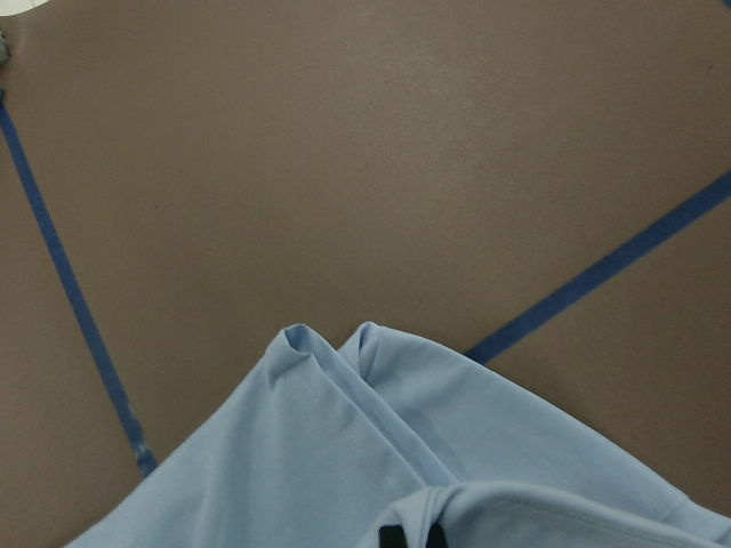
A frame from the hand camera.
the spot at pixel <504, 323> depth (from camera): 25.8 cm
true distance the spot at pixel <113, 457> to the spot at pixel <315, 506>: 12.4 cm
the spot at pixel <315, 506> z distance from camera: 26.1 cm
